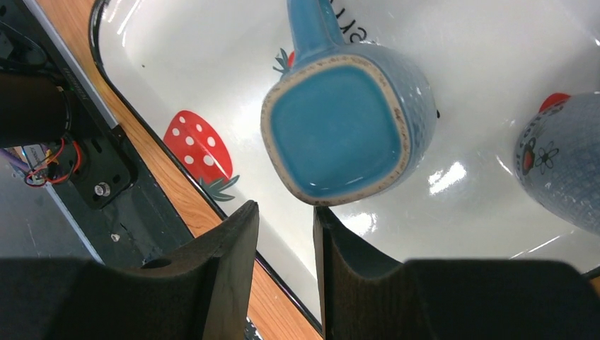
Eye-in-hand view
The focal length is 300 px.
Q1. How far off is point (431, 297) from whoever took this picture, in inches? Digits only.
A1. 1.2

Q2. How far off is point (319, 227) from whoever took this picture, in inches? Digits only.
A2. 4.4

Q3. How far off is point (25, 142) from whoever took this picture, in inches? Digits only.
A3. 9.7

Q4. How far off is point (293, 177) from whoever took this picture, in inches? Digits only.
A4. 5.0

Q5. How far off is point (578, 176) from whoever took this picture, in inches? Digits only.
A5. 4.9

